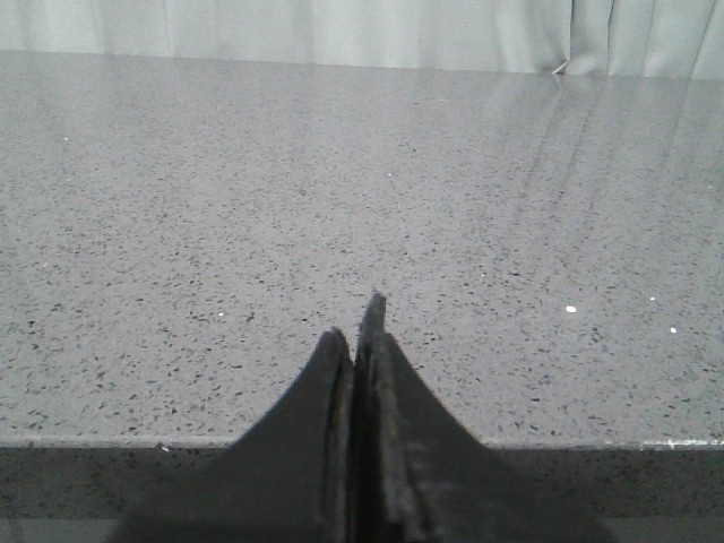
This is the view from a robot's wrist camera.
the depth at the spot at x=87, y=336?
22.8 cm
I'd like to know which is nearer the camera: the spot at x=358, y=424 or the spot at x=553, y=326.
the spot at x=358, y=424
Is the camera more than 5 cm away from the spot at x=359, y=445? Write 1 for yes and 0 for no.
1
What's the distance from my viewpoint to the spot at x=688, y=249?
32.0 cm
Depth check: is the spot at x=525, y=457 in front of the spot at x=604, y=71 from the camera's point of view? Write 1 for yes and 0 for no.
1
